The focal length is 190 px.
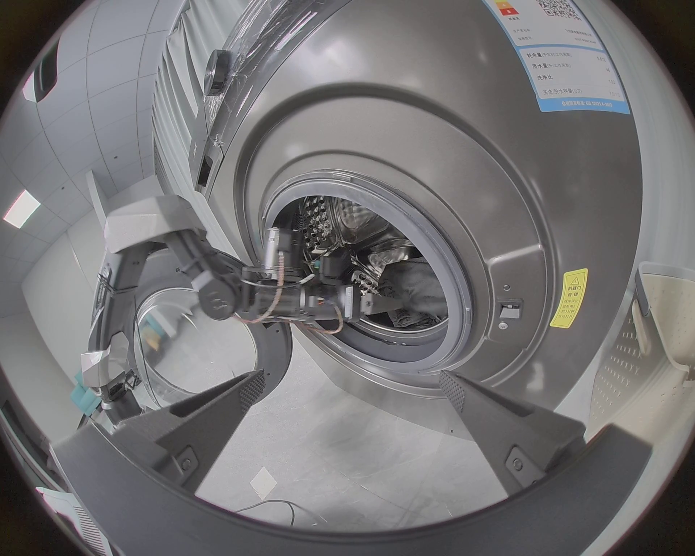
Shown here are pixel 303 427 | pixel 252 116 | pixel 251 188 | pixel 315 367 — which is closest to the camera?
pixel 252 116

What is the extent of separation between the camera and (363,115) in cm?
10.6

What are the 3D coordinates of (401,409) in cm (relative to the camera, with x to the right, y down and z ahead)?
(13.7, 33.7, 40.9)

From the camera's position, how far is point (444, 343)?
19.2cm

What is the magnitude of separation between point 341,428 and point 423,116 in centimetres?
71.9

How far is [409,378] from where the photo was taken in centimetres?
28.8

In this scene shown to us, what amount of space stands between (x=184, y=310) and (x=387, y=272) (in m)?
0.44

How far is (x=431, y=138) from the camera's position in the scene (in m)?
0.09

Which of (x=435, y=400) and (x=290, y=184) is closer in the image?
(x=290, y=184)

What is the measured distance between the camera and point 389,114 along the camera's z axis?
0.10 m

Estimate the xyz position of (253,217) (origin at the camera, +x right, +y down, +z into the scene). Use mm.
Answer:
(-152, -98, 279)

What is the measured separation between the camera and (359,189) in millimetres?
143

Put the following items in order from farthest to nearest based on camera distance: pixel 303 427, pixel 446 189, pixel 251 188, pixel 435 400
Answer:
1. pixel 303 427
2. pixel 435 400
3. pixel 251 188
4. pixel 446 189

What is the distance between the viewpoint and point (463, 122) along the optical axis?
0.08m

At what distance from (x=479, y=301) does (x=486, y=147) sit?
0.384ft

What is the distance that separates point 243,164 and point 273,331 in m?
0.32

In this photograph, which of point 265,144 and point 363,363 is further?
point 363,363

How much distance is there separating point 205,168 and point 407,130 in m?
0.35

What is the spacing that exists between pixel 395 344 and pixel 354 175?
30.0cm

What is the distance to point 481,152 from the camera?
8.1 centimetres

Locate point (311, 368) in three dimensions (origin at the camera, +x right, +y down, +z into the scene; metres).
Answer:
(-0.166, 0.416, 0.801)

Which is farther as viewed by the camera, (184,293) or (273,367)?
(273,367)

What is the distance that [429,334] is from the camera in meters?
0.29
